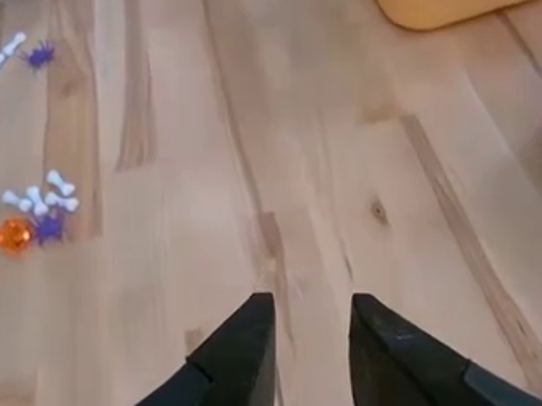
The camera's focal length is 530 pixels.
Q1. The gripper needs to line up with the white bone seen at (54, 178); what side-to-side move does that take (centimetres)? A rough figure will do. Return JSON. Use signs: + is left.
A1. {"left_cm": 16}

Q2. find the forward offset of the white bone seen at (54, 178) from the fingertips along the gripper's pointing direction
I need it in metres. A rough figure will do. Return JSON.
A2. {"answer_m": 0.26}

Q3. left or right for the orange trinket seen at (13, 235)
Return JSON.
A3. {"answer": "left"}

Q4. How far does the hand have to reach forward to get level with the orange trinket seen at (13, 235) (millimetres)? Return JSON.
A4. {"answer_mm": 227}

